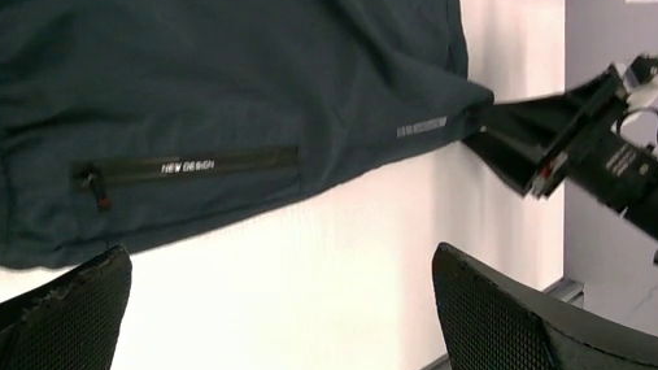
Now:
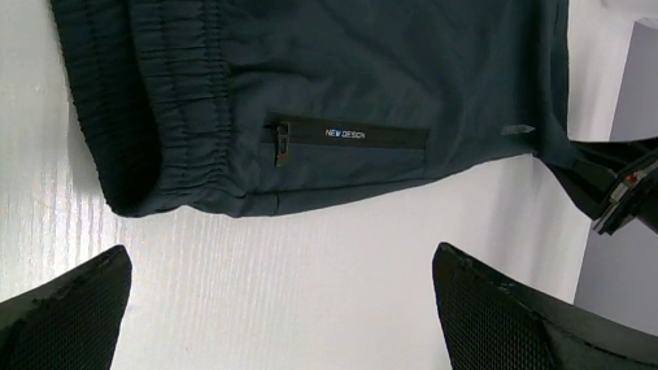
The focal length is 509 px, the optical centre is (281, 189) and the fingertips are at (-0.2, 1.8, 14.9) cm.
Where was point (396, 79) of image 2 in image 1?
[237, 102]
